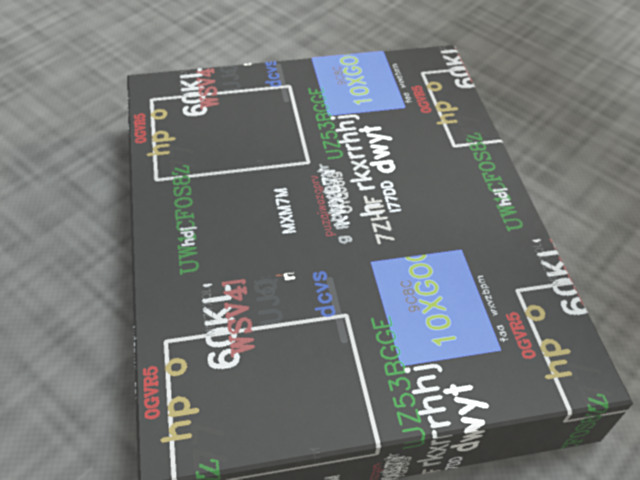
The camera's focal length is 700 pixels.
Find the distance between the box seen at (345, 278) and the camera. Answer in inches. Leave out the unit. 7.3
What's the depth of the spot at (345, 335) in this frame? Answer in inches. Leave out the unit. 6.8
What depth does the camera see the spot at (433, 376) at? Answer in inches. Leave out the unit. 6.6
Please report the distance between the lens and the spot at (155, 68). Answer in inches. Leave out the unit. 10.8
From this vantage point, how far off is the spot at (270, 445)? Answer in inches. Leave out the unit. 6.1
